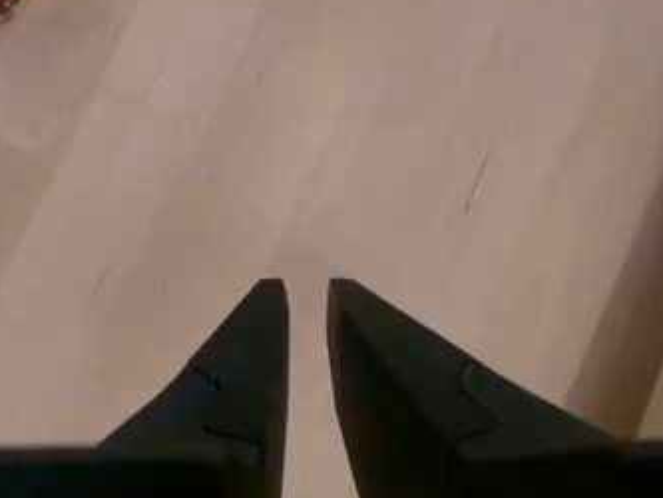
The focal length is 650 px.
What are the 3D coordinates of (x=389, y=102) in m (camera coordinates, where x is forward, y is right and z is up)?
(0.275, 0.024, 0.062)

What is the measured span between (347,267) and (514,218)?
2.99 inches

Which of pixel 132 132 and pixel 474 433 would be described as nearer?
pixel 474 433

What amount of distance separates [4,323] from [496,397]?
0.747 ft

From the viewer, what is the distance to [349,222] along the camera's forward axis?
272mm

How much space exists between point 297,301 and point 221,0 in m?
0.13

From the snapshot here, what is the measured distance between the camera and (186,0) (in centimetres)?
25.5

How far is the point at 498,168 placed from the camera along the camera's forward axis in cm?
28.5

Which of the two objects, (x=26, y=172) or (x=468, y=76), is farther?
(x=468, y=76)

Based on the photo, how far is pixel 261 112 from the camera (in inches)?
10.36

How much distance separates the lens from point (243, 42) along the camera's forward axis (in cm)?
26.1

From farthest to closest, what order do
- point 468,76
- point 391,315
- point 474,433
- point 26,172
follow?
1. point 468,76
2. point 26,172
3. point 391,315
4. point 474,433

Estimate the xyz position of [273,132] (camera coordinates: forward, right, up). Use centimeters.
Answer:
(26.5, -2.5, 4.9)

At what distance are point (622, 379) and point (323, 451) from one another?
0.13m

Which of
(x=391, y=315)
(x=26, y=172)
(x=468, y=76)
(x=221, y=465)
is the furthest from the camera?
(x=468, y=76)

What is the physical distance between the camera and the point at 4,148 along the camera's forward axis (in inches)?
9.50

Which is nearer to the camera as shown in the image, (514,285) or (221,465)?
(221,465)

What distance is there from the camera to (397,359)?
7.7cm

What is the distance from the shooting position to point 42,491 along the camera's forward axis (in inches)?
1.27

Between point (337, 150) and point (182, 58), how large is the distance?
7.5 cm

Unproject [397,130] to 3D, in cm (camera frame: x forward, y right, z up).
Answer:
(27.6, 2.7, 5.1)

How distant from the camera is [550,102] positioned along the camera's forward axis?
0.950 ft

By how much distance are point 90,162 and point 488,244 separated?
17.0 cm
